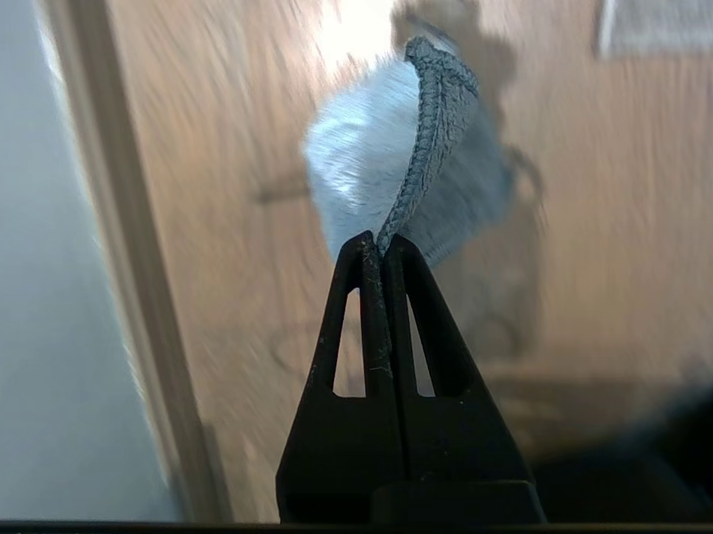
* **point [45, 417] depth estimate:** 14.4 inches
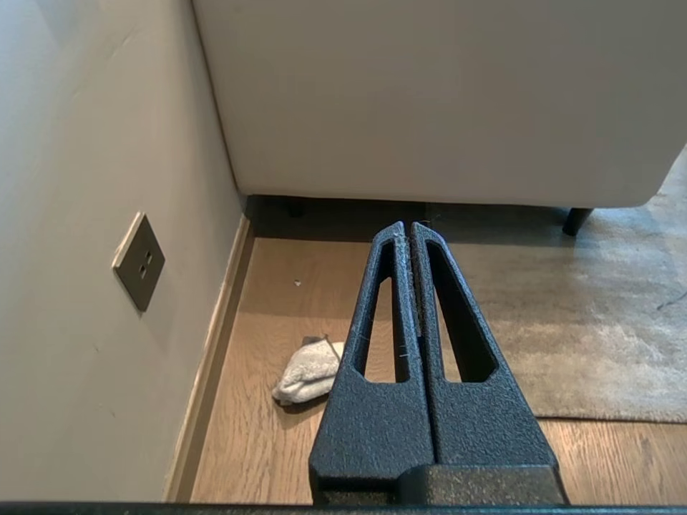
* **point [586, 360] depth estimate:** 33.7 inches
